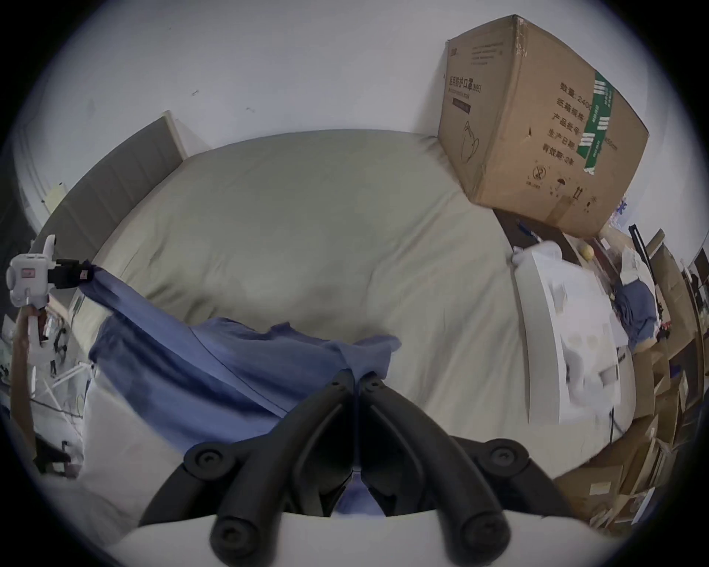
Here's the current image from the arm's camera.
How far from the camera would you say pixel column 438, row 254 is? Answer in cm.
35.1 cm.
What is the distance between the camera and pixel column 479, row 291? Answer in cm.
30.7 cm.
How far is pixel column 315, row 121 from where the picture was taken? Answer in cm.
81.4 cm.
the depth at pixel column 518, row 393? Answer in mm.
210 mm.
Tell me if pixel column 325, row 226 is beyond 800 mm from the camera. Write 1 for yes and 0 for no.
0
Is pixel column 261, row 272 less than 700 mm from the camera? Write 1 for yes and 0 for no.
1
